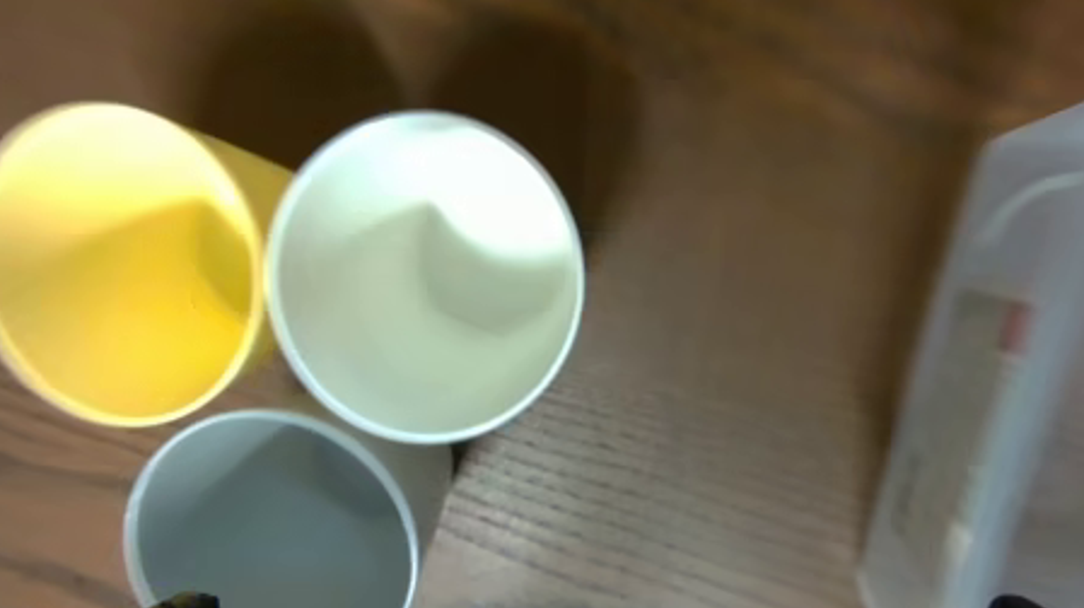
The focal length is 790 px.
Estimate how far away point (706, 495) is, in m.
0.276
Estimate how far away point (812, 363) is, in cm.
26.5
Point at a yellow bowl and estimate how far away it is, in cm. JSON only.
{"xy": [117, 203], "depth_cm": 22.6}
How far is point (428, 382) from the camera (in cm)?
22.0
